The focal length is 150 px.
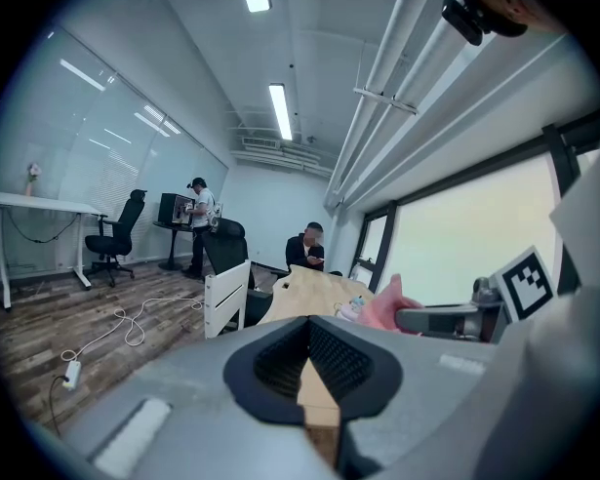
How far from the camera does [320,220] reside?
361.5cm

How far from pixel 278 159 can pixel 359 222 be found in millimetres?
2369

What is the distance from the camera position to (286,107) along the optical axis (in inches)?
66.35

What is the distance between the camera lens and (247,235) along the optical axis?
11.986 feet

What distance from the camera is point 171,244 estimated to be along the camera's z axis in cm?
228.4

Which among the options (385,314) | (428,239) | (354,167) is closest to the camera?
(385,314)

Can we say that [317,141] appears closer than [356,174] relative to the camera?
No

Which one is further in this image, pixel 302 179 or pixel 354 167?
pixel 302 179

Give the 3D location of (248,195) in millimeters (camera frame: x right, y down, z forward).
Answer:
(-1361, -1170, 3665)

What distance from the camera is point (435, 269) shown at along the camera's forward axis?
2.880 ft

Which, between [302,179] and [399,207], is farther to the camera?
[302,179]

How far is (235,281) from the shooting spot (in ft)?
1.956

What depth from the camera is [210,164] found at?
2.861 meters

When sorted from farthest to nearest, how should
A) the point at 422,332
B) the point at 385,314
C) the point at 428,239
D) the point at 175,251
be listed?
the point at 175,251 → the point at 428,239 → the point at 385,314 → the point at 422,332

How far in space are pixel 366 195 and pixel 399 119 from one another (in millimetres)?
1291

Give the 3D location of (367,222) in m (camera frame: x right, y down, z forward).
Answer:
(1.175, -0.300, 2.418)

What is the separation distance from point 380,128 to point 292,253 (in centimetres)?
141.5

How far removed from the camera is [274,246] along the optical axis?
363.6 centimetres

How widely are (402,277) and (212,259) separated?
1666 mm

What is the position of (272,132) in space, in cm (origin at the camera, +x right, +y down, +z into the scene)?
(-64.8, -253.6, 297.2)

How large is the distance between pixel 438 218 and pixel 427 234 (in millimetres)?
172

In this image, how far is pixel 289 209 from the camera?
363.7cm

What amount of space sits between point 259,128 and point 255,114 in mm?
348
